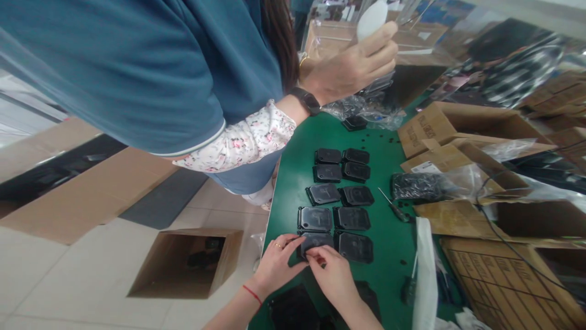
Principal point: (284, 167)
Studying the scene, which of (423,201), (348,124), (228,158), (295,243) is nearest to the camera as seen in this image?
(228,158)

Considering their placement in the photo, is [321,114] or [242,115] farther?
[321,114]

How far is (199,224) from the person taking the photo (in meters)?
1.164

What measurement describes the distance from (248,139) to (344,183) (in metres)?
0.436

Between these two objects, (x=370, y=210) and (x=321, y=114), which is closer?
(x=370, y=210)

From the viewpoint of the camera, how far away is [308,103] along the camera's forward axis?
22.1 cm

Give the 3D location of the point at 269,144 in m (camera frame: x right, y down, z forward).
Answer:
(-0.022, -0.046, 0.218)

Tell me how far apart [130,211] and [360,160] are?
59.69 inches

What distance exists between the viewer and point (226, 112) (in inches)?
8.39

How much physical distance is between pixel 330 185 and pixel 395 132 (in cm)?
55.4

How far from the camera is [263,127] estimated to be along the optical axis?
209 millimetres

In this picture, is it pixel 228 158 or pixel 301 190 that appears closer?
pixel 228 158

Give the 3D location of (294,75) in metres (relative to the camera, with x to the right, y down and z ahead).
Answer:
(0.022, -0.242, 0.289)

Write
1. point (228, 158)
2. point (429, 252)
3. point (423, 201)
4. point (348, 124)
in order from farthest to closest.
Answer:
point (348, 124), point (423, 201), point (429, 252), point (228, 158)

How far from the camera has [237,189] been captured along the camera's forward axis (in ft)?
1.604

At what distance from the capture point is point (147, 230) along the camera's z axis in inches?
35.94

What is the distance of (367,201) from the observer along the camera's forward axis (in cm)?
46.5

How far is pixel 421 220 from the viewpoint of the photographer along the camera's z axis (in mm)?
436

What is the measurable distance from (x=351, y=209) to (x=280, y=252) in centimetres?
25.3

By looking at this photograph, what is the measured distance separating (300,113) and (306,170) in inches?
13.73

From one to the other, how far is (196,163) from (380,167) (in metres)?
0.639

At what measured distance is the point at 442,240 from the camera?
42.6 cm

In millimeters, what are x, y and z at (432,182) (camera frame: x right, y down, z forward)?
(445, 58, 434)
